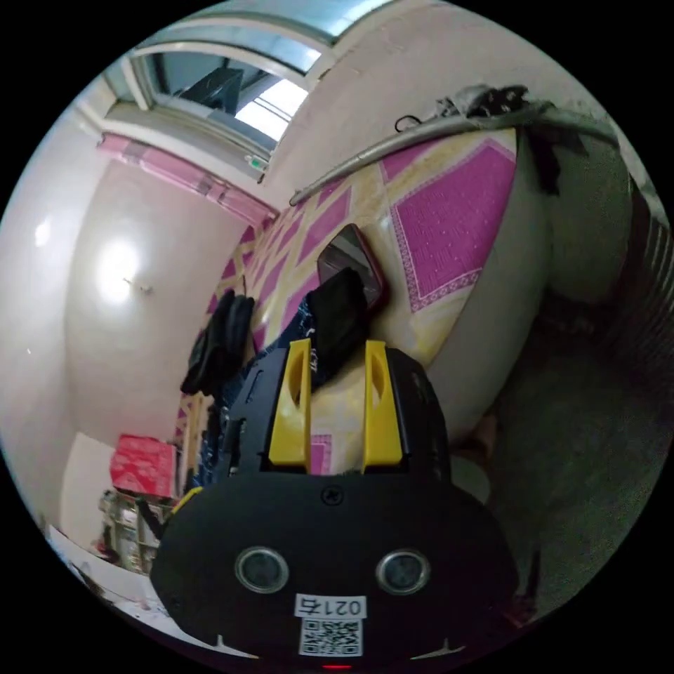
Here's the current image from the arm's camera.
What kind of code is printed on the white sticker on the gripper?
A QR code
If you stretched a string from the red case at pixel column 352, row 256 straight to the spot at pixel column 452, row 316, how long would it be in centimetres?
Roughly 14.1 cm.
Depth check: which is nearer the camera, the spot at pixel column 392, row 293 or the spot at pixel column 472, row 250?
The closer one is the spot at pixel column 472, row 250.
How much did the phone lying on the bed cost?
The photo can't show that.
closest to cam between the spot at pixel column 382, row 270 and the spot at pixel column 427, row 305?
The spot at pixel column 427, row 305.
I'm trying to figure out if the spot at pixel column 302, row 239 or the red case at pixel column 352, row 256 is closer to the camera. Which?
the red case at pixel column 352, row 256
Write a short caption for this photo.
Gripper reaching over a bed by a window
